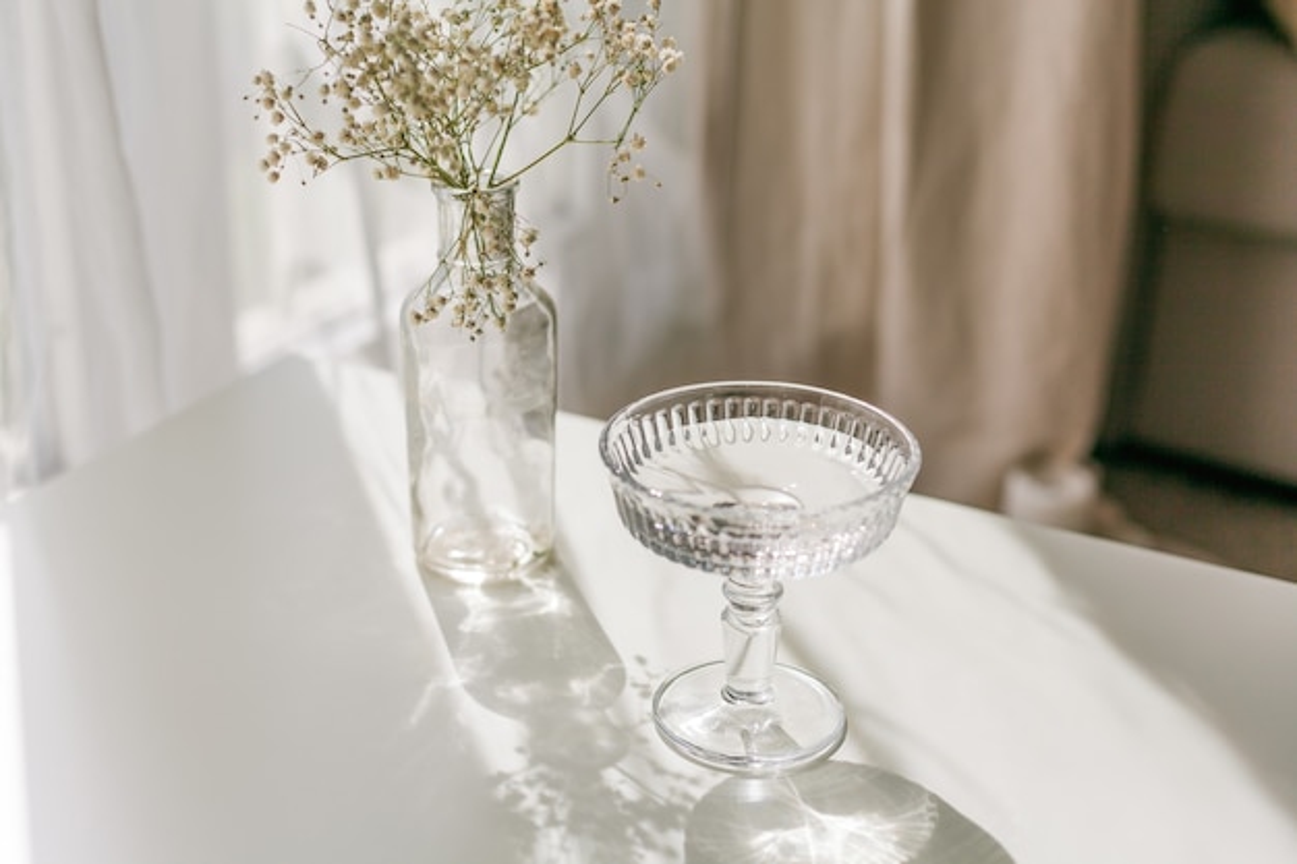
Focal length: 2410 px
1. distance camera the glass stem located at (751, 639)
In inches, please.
It's 33.8 in away.
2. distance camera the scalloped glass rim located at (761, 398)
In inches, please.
It's 36.4 in away.
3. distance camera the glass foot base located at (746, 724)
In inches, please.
It's 33.9 in away.
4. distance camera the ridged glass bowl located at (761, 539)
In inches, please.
It's 32.0 in away.
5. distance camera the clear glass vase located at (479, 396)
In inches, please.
It's 36.5 in away.
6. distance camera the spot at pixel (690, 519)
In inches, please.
It's 32.2 in away.
